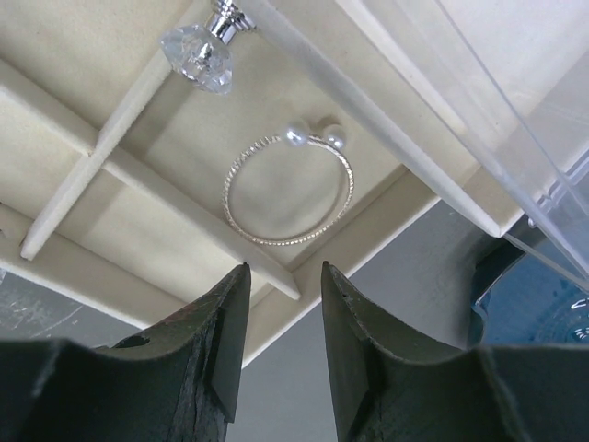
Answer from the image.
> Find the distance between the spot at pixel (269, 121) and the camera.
roughly 149mm
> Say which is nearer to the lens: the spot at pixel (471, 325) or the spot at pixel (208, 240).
the spot at pixel (208, 240)
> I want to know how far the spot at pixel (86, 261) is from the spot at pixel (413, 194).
roughly 143mm
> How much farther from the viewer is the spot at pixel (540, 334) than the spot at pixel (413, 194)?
roughly 141mm
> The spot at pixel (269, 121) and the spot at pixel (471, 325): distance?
roughly 214mm
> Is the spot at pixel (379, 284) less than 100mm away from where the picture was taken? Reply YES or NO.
NO
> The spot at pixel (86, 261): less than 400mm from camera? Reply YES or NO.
YES
